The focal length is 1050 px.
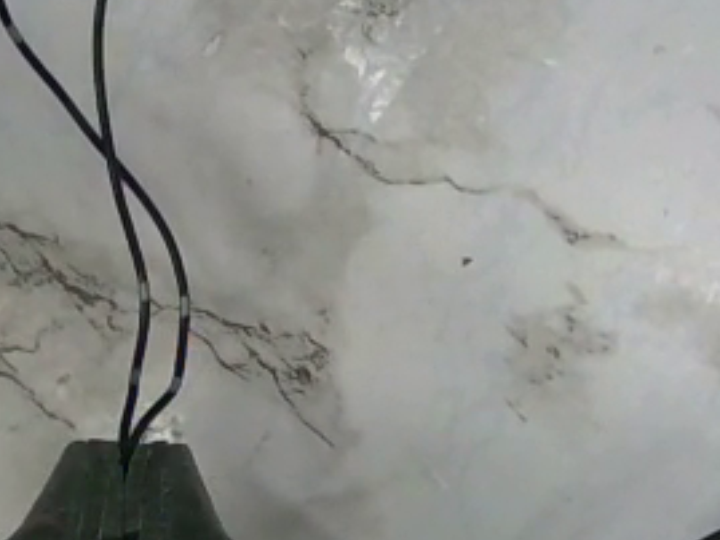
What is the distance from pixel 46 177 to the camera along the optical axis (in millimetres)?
182

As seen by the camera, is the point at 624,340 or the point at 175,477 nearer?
the point at 175,477

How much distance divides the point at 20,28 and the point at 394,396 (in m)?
0.093

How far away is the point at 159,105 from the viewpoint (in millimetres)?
181

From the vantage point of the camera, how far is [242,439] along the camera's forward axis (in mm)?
179

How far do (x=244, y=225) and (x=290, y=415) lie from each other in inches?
1.31

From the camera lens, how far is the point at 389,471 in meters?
0.177

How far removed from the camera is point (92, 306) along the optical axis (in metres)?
0.181

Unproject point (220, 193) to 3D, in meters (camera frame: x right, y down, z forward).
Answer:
(-0.024, -0.013, 0.180)

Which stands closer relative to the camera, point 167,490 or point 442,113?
point 167,490

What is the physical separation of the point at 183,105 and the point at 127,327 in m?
0.040

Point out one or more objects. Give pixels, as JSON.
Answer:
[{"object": "black wire", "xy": [121, 196]}]

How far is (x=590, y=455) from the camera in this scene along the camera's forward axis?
17.6 centimetres

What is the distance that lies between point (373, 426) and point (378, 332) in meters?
0.016

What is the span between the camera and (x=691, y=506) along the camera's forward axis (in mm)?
174

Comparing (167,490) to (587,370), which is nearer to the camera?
(167,490)

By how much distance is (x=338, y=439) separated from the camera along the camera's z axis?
0.178 metres

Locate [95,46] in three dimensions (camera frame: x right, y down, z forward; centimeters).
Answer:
(-4.7, -3.9, 18.2)
